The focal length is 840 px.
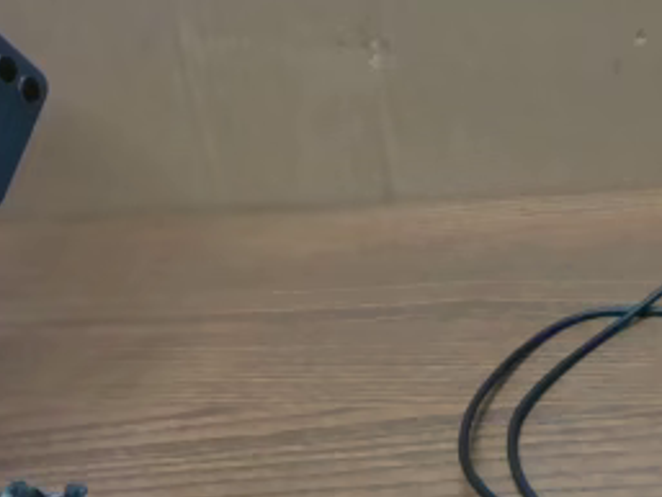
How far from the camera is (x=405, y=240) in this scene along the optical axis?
1.939ft

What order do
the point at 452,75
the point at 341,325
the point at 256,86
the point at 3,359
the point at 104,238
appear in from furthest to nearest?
the point at 104,238, the point at 256,86, the point at 452,75, the point at 3,359, the point at 341,325

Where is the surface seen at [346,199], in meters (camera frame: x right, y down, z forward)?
(0.014, -0.039, 0.672)

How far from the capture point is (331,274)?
568 mm

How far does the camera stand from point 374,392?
1.440 feet

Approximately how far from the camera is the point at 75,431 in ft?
1.524

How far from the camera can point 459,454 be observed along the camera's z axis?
0.375 m

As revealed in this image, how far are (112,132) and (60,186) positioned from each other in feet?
0.245

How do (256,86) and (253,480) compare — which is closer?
(253,480)

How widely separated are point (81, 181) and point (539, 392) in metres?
0.468

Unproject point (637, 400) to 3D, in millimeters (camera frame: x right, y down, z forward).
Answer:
(147, 73, 384)

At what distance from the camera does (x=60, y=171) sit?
0.738 metres

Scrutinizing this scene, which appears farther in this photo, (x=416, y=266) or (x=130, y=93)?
(x=130, y=93)

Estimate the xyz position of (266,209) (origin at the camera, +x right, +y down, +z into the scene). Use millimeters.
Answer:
(-48, -31, 695)

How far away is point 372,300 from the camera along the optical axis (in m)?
0.527

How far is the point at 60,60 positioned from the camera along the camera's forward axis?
2.271 ft

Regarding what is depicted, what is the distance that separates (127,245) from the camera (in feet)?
2.236

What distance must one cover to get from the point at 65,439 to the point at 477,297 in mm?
234

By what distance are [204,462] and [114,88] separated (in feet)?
1.212

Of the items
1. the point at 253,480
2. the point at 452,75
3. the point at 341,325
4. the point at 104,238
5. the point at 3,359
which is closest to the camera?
the point at 253,480

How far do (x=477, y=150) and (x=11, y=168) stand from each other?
32.5cm

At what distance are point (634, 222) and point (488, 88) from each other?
0.476ft

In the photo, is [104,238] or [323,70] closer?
[323,70]
